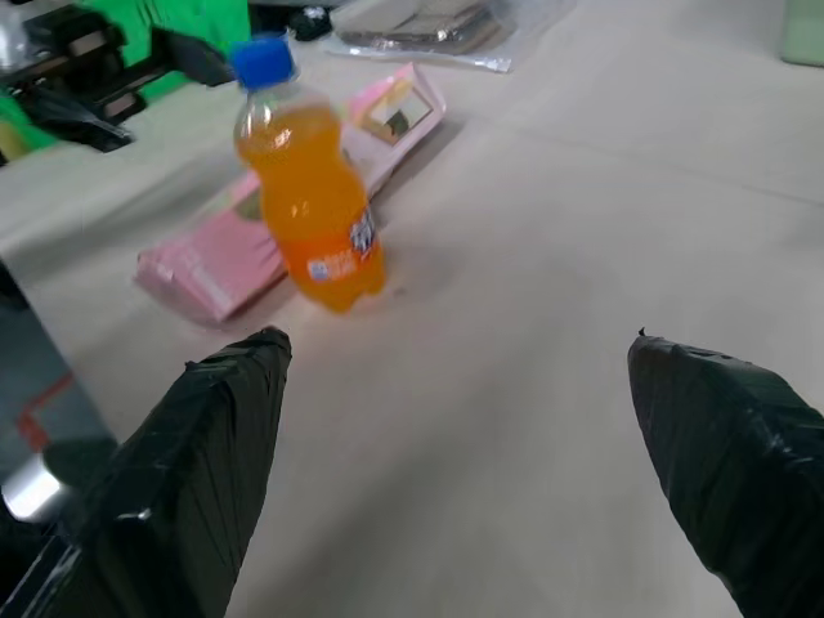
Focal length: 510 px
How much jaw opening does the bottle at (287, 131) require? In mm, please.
That'd be about 47 mm.

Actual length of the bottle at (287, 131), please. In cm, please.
I'd say 15.1 cm.

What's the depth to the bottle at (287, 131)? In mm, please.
Somewhere near 250 mm.

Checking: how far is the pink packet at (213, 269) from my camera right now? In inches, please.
12.4 in.

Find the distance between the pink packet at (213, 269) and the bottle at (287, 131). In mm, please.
Roughly 110 mm in a straight line.

